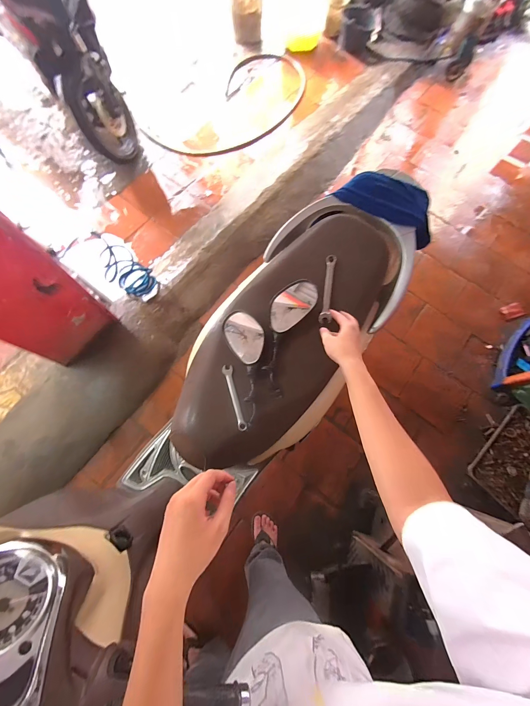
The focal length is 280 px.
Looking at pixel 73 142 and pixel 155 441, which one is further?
pixel 73 142

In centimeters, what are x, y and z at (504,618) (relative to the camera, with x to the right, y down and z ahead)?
(20.4, 22.6, 24.0)

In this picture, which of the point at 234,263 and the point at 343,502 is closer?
the point at 343,502

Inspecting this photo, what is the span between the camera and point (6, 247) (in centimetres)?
83.7

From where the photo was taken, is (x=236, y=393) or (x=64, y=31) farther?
(x=64, y=31)

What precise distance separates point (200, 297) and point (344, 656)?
4.736 feet

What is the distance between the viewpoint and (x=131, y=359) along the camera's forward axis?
1421 millimetres

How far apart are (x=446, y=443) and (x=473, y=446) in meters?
0.117

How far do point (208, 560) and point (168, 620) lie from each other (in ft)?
0.205

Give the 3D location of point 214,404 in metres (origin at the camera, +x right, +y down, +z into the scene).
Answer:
(-0.119, 0.121, 0.662)

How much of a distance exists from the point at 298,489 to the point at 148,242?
1.639 meters

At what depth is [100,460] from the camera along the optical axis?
130.1 cm

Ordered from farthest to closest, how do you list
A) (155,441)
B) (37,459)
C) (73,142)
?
(73,142) → (37,459) → (155,441)

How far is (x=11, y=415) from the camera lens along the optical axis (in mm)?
1294

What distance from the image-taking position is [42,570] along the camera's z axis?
1.198 feet

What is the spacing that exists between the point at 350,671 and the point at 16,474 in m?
1.376

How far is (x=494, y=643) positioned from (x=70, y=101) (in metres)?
2.375

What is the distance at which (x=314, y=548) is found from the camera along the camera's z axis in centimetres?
121.3

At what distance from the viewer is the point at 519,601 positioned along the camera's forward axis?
249mm

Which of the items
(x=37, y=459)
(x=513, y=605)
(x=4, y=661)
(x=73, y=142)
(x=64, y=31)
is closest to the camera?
(x=513, y=605)

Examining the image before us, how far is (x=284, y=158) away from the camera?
1993 mm

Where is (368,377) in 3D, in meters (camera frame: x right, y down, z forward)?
(0.186, 0.045, 0.509)

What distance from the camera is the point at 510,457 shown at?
1303mm
